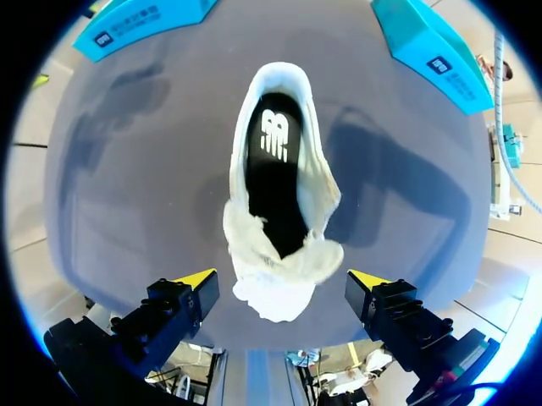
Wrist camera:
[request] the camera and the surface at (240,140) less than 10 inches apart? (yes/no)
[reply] Yes
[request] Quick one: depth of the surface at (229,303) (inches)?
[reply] 9.6 inches
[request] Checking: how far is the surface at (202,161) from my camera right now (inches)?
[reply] 8.5 inches
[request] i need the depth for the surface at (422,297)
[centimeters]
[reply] 31.0 centimeters
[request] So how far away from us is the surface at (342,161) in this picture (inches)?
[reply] 9.4 inches
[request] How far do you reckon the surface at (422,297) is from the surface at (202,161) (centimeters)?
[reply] 55.7 centimeters
